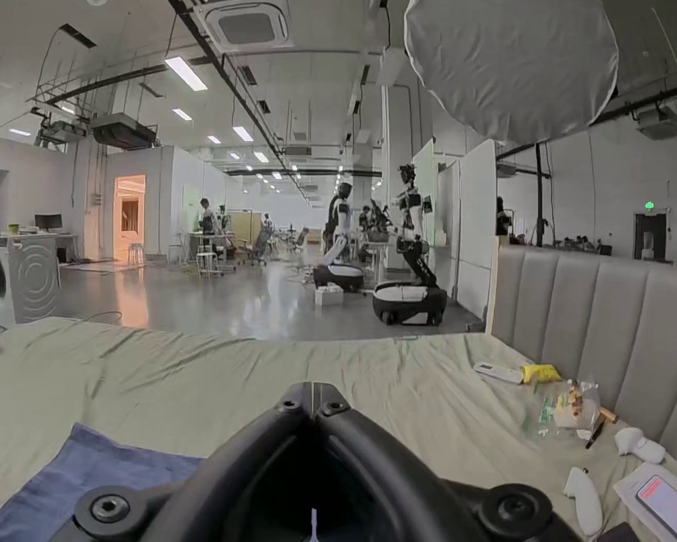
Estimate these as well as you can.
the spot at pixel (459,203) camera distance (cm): 338.1
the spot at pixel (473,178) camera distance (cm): 288.6
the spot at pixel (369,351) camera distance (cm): 95.8
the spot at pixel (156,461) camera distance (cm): 37.0
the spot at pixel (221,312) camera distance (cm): 315.5
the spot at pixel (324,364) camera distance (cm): 84.8
